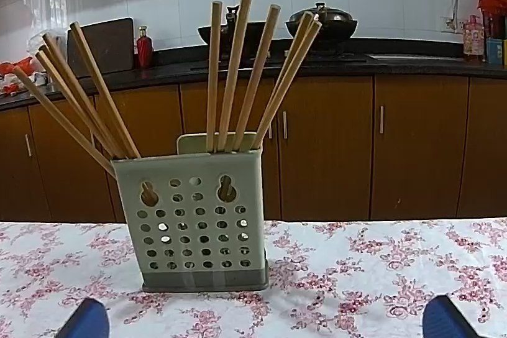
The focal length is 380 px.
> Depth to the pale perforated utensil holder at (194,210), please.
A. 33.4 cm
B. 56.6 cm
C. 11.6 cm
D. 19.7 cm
A. 33.4 cm
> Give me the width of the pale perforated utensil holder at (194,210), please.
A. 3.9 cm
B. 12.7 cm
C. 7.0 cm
B. 12.7 cm
